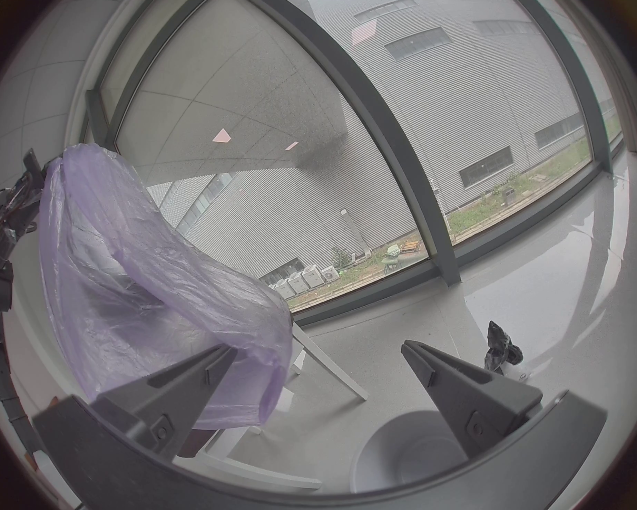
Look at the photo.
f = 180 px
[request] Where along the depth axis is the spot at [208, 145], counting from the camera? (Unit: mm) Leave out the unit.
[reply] 676
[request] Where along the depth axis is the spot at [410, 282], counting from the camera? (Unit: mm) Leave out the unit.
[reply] 747
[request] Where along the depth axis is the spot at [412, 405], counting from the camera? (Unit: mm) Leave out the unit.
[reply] 380
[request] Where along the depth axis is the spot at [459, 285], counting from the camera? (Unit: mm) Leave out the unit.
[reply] 593
